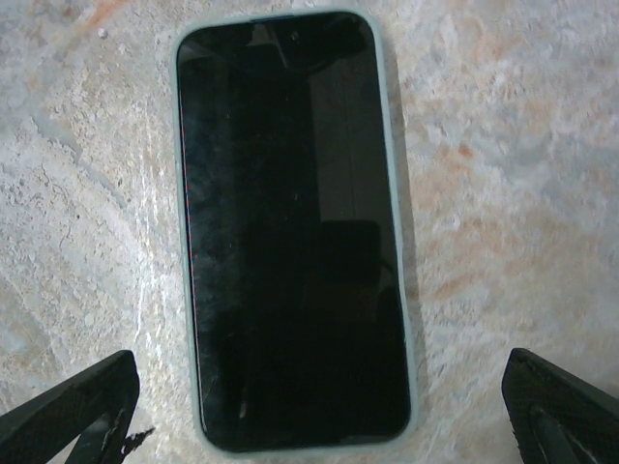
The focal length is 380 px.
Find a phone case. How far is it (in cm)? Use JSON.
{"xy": [346, 449], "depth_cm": 12.5}
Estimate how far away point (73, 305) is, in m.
0.138
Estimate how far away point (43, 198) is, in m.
0.141
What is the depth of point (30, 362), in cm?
13.7
